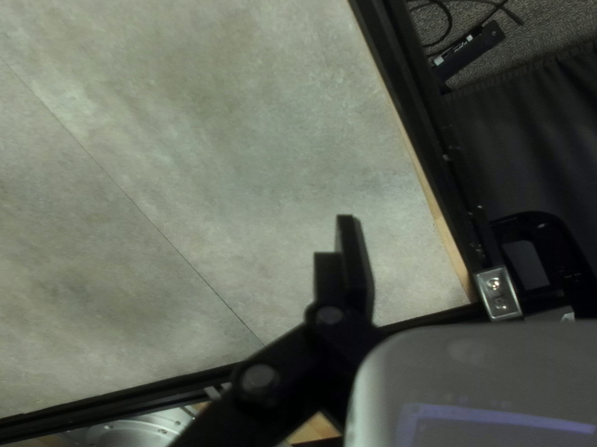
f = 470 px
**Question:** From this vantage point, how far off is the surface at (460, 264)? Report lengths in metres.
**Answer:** 0.294 m

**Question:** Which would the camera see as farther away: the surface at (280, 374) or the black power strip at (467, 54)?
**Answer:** the black power strip at (467, 54)

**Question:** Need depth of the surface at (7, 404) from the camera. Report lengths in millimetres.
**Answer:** 464 mm

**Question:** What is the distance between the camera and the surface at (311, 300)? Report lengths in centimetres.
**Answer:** 32.8 cm

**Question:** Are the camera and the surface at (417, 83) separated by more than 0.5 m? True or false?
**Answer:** false

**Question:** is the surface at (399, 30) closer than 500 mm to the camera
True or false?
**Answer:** true

